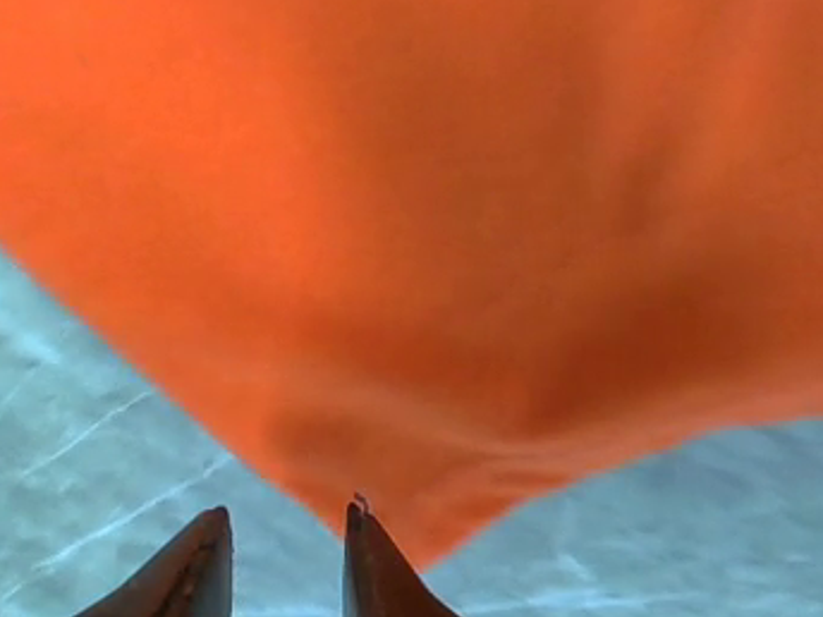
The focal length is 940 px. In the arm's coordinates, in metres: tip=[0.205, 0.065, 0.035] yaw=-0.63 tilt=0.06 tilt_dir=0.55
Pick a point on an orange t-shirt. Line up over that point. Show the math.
Orange t-shirt: at (486, 175)
Spot straight below the gripper: (286, 398)
Error right in the image ≈ 0.031 m
Error up in the image ≈ 0.045 m
Image right, in the arm's axes = (cos(yaw), sin(yaw)) = (cos(-0.63), sin(-0.63)) = (0.808, -0.589)
Image up, in the arm's axes = (-sin(yaw), cos(yaw)) = (0.589, 0.808)
Move = error right × image right + error up × image up = 0.031 × (0.808, -0.589) + 0.045 × (0.589, 0.808) = (0.052, 0.018) m
New position = tip + move = (0.205, 0.065) + (0.052, 0.018) = (0.257, 0.083) m
Length of the move = √(0.052² + 0.018²) = 0.055 m
Already lined up (within 0.02 m)? 0.055 ≥ 0.02, so no
